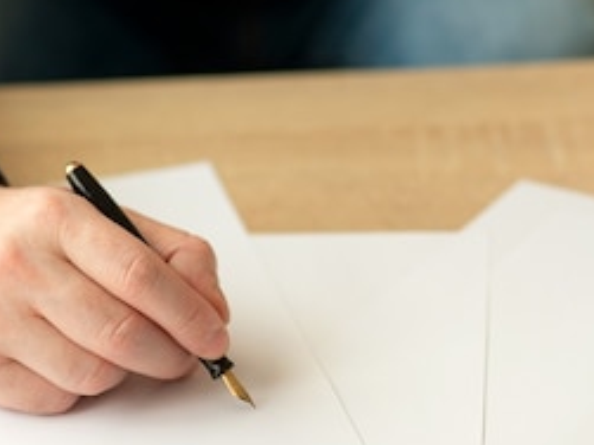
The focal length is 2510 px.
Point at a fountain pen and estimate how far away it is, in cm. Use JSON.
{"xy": [131, 228], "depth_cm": 92.3}
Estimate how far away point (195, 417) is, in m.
0.909
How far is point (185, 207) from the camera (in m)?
1.053
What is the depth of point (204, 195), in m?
1.062
